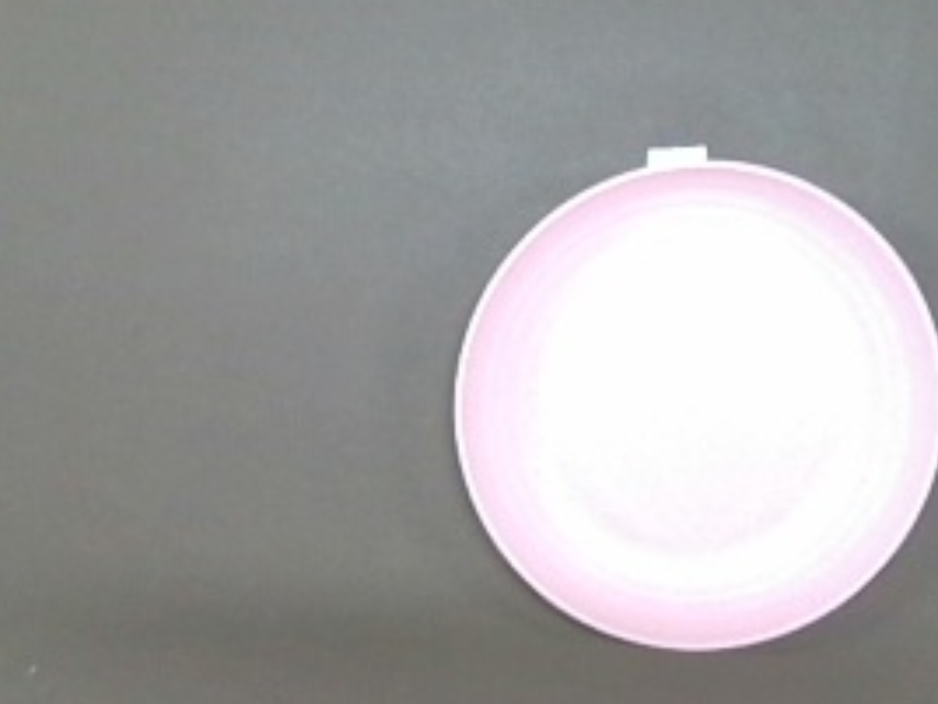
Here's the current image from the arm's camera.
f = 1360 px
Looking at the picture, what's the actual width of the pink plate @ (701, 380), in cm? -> Roughly 19.7 cm.
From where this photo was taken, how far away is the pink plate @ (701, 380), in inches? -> Roughly 22.2 in.
